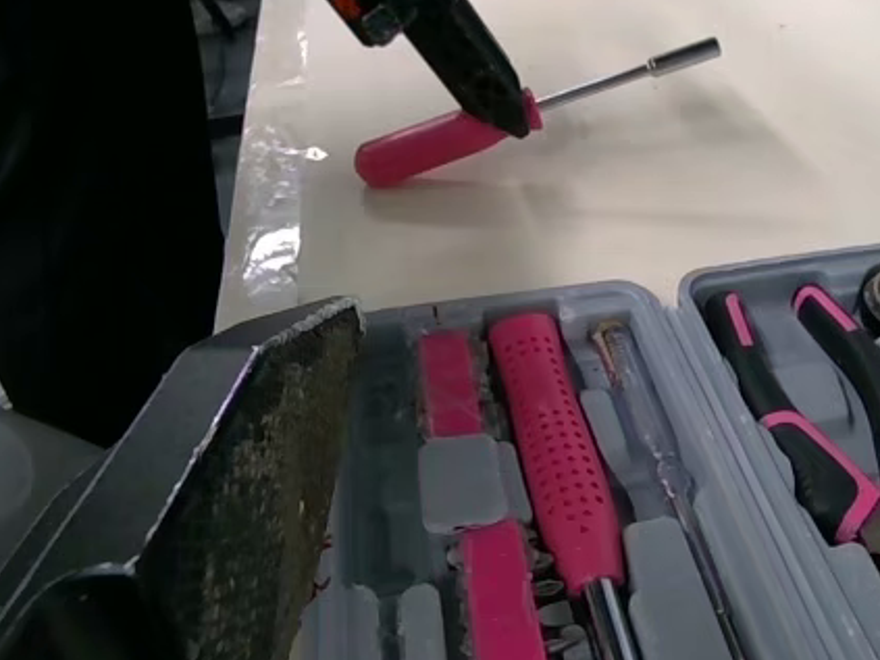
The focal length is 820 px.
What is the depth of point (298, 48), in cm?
47.7
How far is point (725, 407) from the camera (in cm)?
25.2
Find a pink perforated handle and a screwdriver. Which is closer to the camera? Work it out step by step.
Pink perforated handle: pixel (556, 448), depth ≈ 23.7 cm
Screwdriver: pixel (390, 159), depth ≈ 35.7 cm
Depths: 23.7 < 35.7
Closer to the camera: pink perforated handle
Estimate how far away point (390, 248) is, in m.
0.33
